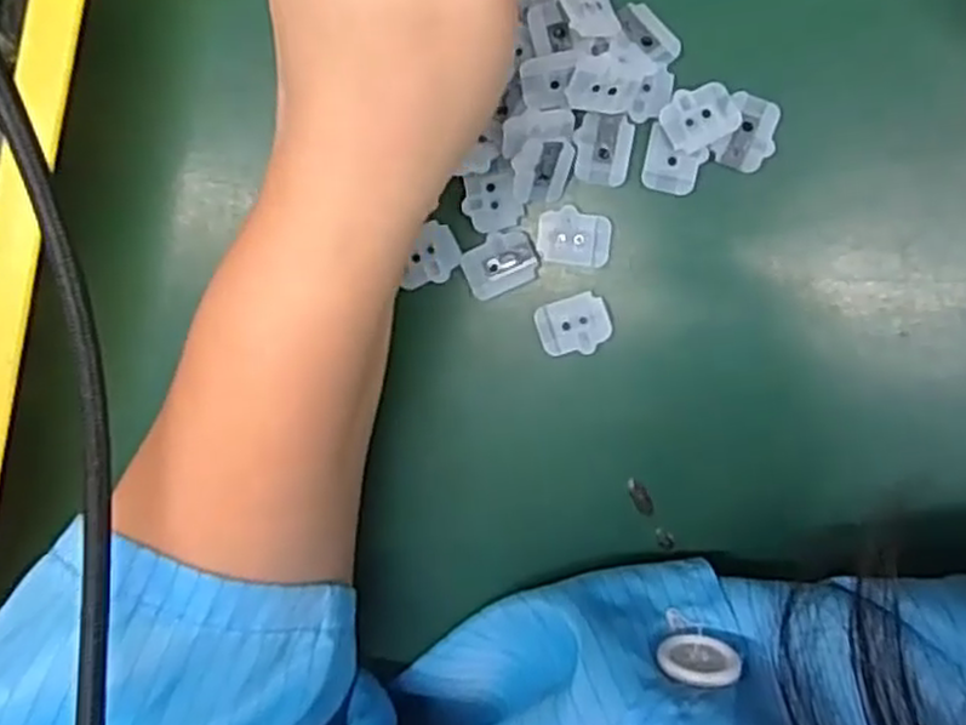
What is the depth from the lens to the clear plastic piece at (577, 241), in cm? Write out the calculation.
Opposite edges: (534, 237), (612, 237)
Actual span parallel to the image plane ≈ 2.3 cm
Span in pixels = 612 - 534 = 78 px
Focal length ≈ 860 px
Distance = focal length × actual span / span in pixels = 860 × 2.3 / 78 = 25.4 cm
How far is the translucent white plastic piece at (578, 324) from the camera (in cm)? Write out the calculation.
Opposite edges: (539, 339), (610, 316)
Actual span parallel to the image plane ≈ 2.2 cm
Span in pixels = √((610 - 539)² + (339 - 316)²) = 75 px
Distance = focal length × actual span / span in pixels = 860 × 2.2 / 75 = 25.2 cm
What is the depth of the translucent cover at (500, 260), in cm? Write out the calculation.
Opposite edges: (465, 278), (535, 248)
Actual span parallel to the image plane ≈ 2.3 cm
Span in pixels = √((535 - 465)² + (278 - 248)²) = 76 px
Distance = focal length × actual span / span in pixels = 860 × 2.3 / 76 = 26.0 cm
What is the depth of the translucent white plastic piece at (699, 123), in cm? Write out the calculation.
Opposite edges: (666, 136), (732, 96)
Actual span parallel to the image plane ≈ 2.2 cm
Span in pixels = √((732 - 666)² + (136 - 96)²) = 77 px
Distance = focal length × actual span / span in pixels = 860 × 2.2 / 77 = 24.6 cm
